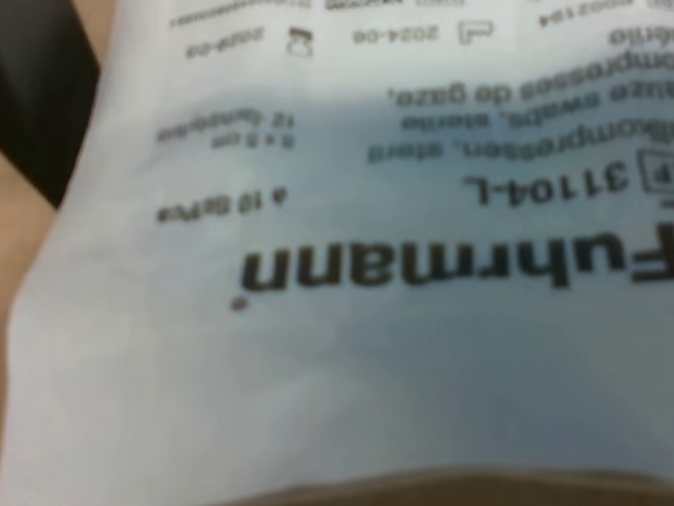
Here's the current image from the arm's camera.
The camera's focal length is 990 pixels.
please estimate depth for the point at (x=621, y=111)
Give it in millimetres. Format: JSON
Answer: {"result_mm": 84}
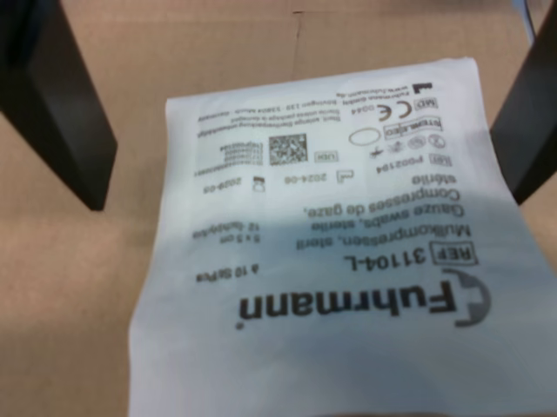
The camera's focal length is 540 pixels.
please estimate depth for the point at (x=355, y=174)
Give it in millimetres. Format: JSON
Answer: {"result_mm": 102}
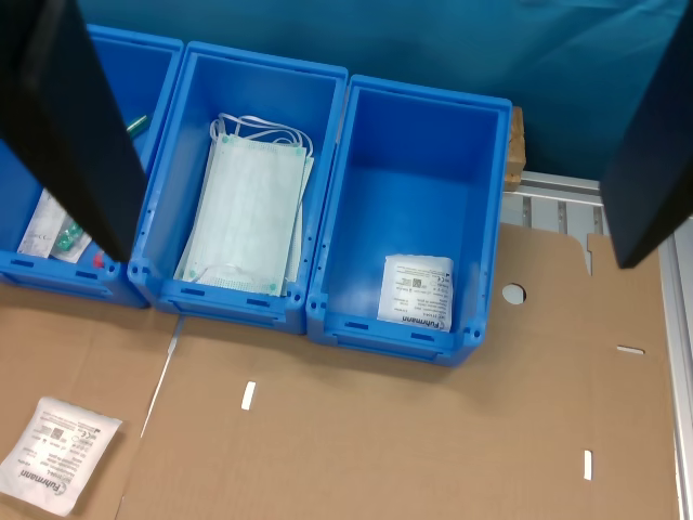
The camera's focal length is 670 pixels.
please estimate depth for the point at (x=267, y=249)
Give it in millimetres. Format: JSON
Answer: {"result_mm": 664}
